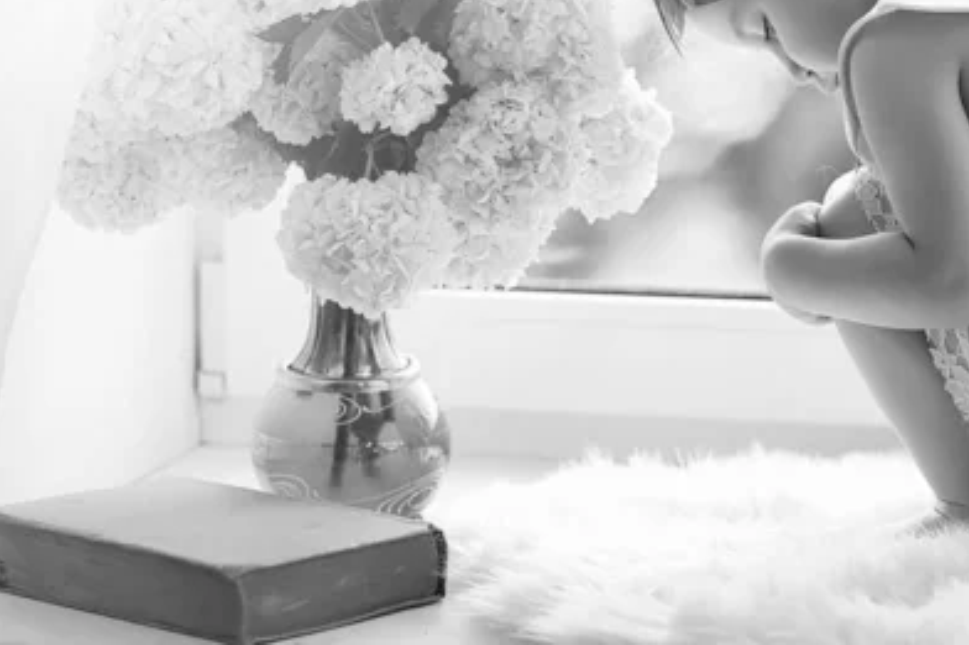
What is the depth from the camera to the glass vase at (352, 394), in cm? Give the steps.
Edges: (384, 319), (322, 498)
True size parallel to the image plane ≈ 11.6 cm
Size in pixels = √((384 - 322)² + (498 - 319)²) = 189 px
Focal length ≈ 3440 px
Depth = focal length · true size / size in pixels = 3440 · 11.6 / 189 = 211.1 cm
